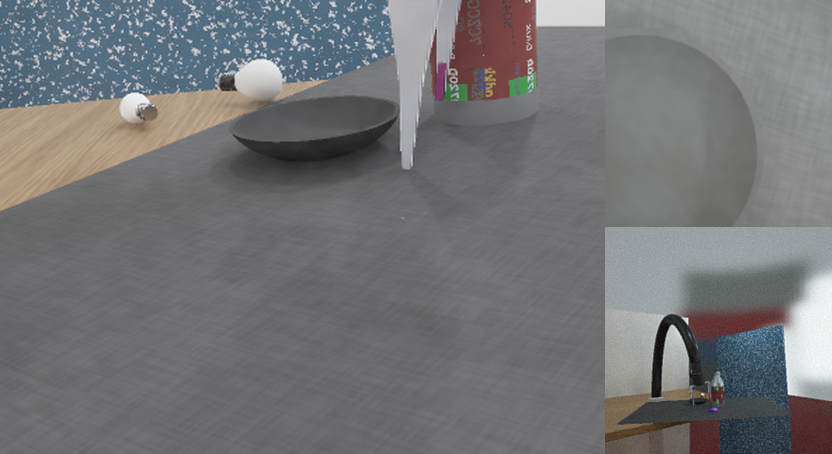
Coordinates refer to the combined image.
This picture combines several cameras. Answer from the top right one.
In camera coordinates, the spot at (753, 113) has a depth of 13.3cm.
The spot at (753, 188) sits 13.1cm from the camera.
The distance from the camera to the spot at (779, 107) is 16.1cm.
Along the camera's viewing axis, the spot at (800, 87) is 16.7cm out.
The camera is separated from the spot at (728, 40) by 15.3cm.
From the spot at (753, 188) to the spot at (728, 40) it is 7.0cm.
